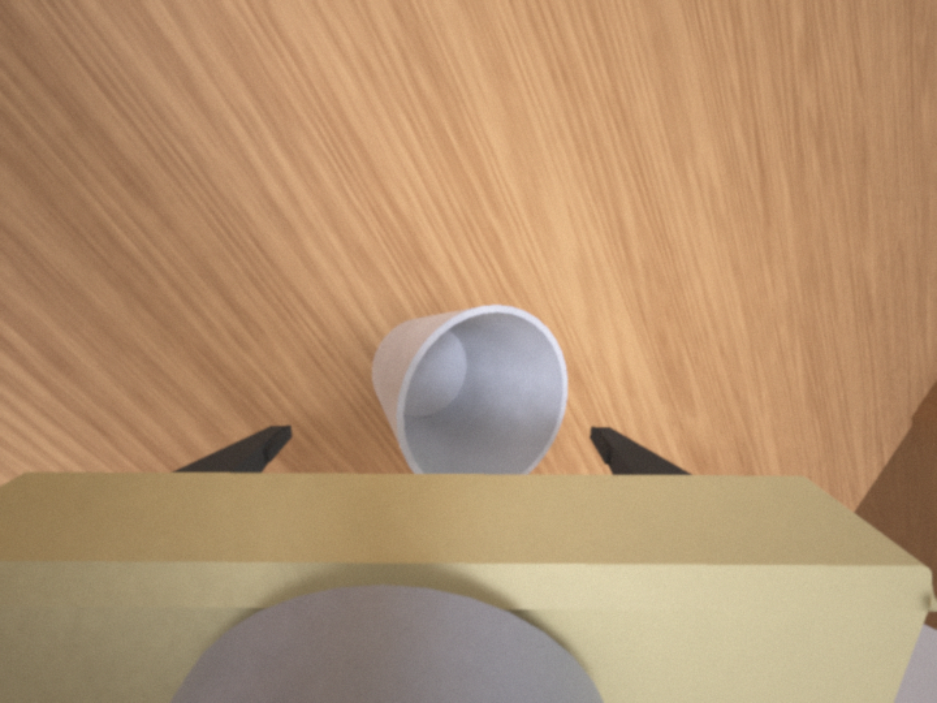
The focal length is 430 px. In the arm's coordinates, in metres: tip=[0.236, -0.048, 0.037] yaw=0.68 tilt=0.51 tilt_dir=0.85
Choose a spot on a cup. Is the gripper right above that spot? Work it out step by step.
Cup: pixel (473, 391)
Spot straight below the gripper: (393, 394)
Gap right in the image ≈ 0.064 m
Gap up in the image ≈ -0.017 m
Image right, in the arm's axes = (cos(yaw), sin(yaw)) = (cos(0.68), sin(0.68)) = (0.778, 0.629)
Image up, in the arm's axes = (-sin(yaw), cos(yaw)) = (-0.629, 0.778)
Move = gap right * image right + gap up * image up = 0.064 * (0.778, 0.629) + (-0.017) * (-0.629, 0.778) = (0.060, 0.027) m
Target = tip + move = (0.236, -0.048) + (0.060, 0.027) = (0.296, -0.021) m
Length of the move = sqrt(0.060^2 + 0.027^2) = 0.066 m
Lined up (within 0.02 m)? 0.066 >= 0.02, so no
